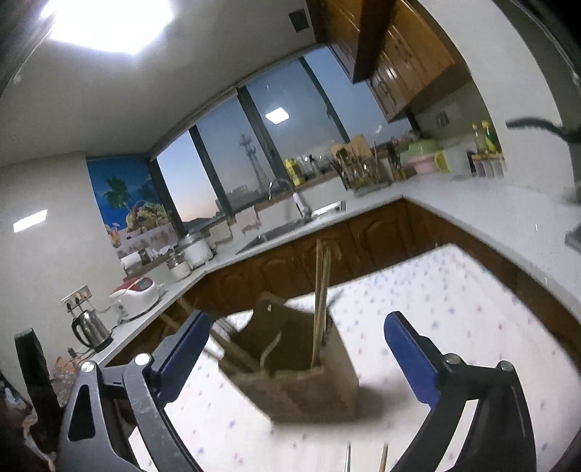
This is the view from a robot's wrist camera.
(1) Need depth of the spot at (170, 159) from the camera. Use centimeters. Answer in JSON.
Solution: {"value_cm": 209.7}
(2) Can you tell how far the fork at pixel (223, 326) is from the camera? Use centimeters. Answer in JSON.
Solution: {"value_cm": 28.0}
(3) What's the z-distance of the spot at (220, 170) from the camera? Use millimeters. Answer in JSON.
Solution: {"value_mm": 2044}
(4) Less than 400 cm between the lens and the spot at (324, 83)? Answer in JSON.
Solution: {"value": true}
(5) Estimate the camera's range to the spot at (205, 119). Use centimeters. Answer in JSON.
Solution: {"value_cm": 190.0}
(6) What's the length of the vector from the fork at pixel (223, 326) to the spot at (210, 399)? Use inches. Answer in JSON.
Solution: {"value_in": 8.8}
